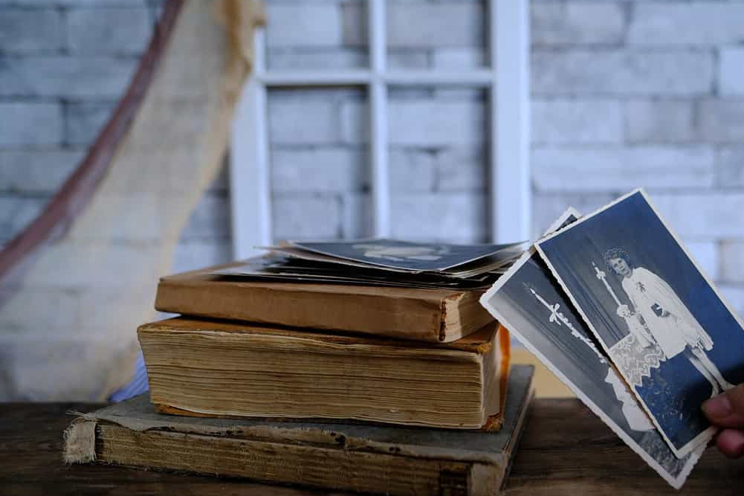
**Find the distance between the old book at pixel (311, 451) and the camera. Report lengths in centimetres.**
Around 45.5 cm.

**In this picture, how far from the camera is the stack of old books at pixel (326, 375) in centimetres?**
Around 46.0 cm.

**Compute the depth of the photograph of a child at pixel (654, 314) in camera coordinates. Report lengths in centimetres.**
Around 48.1 cm.

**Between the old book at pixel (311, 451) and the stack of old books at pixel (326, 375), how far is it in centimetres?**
Around 4.1 cm.

